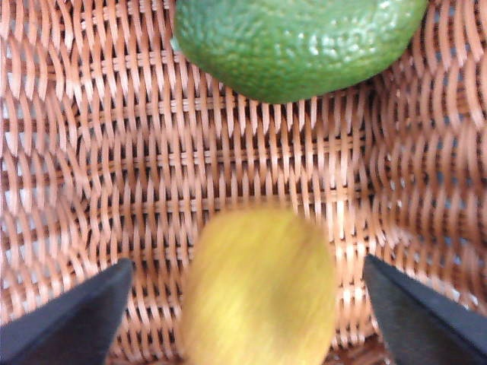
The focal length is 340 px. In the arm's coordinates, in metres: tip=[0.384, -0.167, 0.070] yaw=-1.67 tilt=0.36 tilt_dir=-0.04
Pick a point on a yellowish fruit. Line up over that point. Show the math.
Yellowish fruit: at (259, 292)
Spot straight below the gripper: (252, 265)
Gap right in the picture: about 0.002 m
Gap up in the picture: about -0.007 m
Picture right, in the arm's axes = (cos(yaw), sin(yaw)) = (cos(-1.67), sin(-1.67)) = (-0.099, -0.995)
Picture up, in the arm's axes = (-sin(yaw), cos(yaw)) = (0.995, -0.099)
Move = gap right * picture right + gap up * picture up = 0.002 * (-0.099, -0.995) + (-0.007) * (0.995, -0.099) = (-0.007, -0.001) m
Target = tip + move = (0.384, -0.167) + (-0.007, -0.001) = (0.377, -0.168) m
Length of the move = sqrt((-0.007)^2 + (-0.001)^2) = 0.007 m
Lined up to begin with (within 0.02 m)? 0.007 < 0.02, so yes
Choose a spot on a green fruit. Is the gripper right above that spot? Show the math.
Green fruit: at (297, 46)
Spot straight below the gripper: (252, 265)
Gap right in the picture: about 0.014 m
Gap up in the picture: about 0.072 m
Picture right, in the arm's axes = (cos(yaw), sin(yaw)) = (cos(-1.67), sin(-1.67)) = (-0.099, -0.995)
Picture up, in the arm's axes = (-sin(yaw), cos(yaw)) = (0.995, -0.099)
Move = gap right * picture right + gap up * picture up = 0.014 * (-0.099, -0.995) + 0.072 * (0.995, -0.099) = (0.070, -0.021) m
Target = tip + move = (0.384, -0.167) + (0.070, -0.021) = (0.454, -0.188) m
Length of the move = sqrt(0.070^2 + (-0.021)^2) = 0.073 m
Lined up (within 0.02 m)? 0.073 >= 0.02, so no
